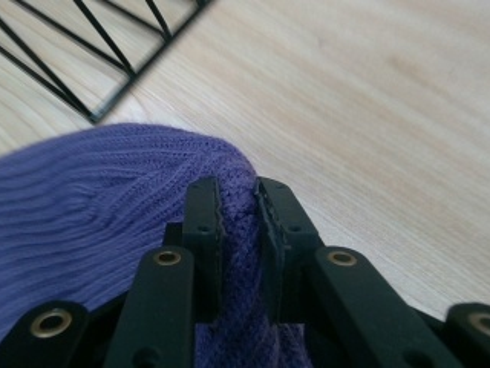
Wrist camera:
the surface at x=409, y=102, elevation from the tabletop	0.0 centimetres
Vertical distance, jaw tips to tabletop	4.3 centimetres
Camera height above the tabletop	15.2 centimetres
